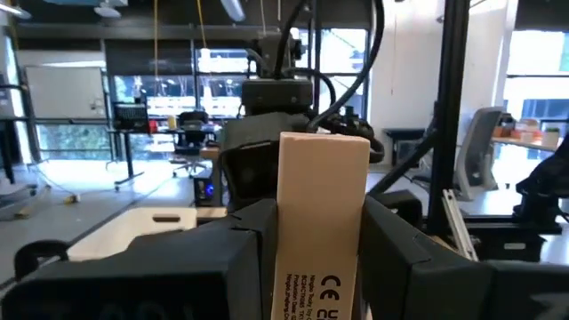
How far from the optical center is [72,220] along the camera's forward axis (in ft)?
8.76

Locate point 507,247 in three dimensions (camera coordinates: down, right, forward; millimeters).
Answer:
(191, 494, 640)

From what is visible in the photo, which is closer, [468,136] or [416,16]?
[468,136]

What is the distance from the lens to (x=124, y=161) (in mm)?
4204

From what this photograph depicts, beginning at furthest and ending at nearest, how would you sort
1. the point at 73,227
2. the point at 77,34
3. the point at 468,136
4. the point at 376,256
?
1. the point at 77,34
2. the point at 73,227
3. the point at 468,136
4. the point at 376,256

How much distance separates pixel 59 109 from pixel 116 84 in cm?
88.0

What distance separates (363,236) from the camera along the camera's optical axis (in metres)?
0.09

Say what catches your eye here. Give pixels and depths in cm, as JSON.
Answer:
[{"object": "bar", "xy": [322, 204], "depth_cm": 9.7}]

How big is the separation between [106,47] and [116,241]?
15.220 ft

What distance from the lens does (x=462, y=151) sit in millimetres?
2217

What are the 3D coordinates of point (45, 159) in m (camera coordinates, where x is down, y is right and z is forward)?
(-0.047, -3.581, 4.216)

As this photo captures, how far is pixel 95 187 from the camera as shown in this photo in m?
3.58

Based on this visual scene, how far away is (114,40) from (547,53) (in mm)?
6166

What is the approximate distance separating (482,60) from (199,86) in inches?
153.37

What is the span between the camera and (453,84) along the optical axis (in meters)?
0.58

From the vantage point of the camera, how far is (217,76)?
13.558ft

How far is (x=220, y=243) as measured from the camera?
61 mm

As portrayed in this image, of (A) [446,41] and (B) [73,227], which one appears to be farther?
(B) [73,227]
